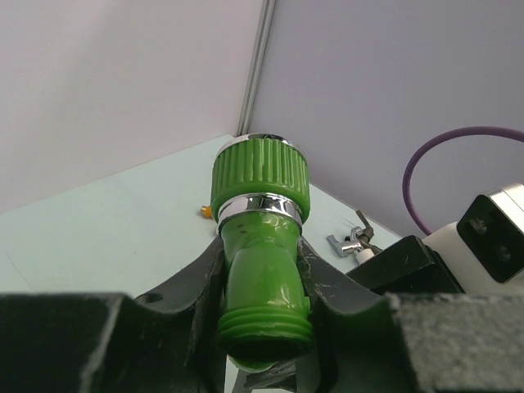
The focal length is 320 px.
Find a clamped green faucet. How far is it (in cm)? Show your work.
Location: (260, 175)
Endpoints: (259, 134), (264, 363)
Apparent size = √((264 - 259)² + (363 - 134)²) = 229 px
Actual size ≈ 7.4 cm
Depth = focal length · actual size / apparent size = 320 · 7.4 / 229 = 10.3 cm
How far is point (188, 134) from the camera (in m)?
0.897
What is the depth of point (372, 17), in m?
0.741
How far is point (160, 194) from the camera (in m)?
0.739
